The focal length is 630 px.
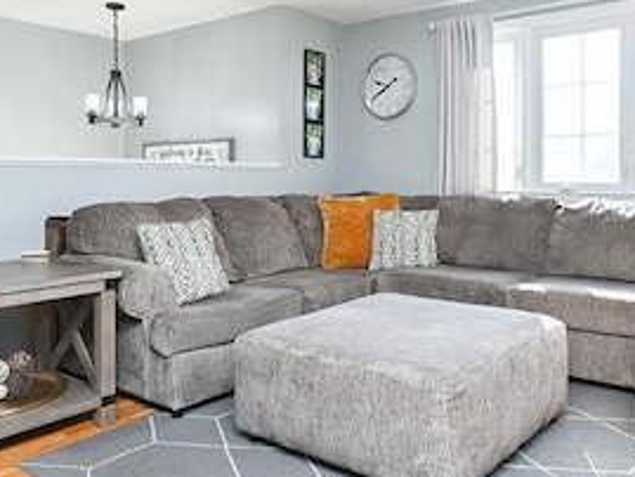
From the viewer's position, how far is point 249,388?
2.42 meters

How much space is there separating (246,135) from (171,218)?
1.70 metres

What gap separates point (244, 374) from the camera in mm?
2434

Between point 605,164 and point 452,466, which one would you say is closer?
point 452,466

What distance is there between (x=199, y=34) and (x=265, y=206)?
7.08 ft

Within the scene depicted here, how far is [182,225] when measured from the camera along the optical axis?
10.6ft

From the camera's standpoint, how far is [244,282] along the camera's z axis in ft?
11.8

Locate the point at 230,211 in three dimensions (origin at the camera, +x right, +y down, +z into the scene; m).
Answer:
(-0.49, -0.18, 3.75)

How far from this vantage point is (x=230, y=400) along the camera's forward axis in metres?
2.93

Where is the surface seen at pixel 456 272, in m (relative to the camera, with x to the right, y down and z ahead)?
(0.83, 0.19, 3.64)

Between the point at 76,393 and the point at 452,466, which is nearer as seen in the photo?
the point at 452,466

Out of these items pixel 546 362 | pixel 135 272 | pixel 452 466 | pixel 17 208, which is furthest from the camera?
pixel 17 208

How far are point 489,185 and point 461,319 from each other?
6.44 ft

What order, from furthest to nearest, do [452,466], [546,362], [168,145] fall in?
[168,145], [546,362], [452,466]

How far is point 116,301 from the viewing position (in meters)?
2.82

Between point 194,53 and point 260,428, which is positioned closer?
point 260,428

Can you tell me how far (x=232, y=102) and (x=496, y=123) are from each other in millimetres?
2126

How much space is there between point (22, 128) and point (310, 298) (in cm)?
368

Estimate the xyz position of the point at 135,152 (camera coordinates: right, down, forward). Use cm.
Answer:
(-171, -86, 622)

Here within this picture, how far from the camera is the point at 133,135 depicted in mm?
6211

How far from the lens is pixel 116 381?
2.98 meters

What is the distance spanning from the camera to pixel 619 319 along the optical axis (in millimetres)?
2828

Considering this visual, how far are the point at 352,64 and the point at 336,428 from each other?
140 inches
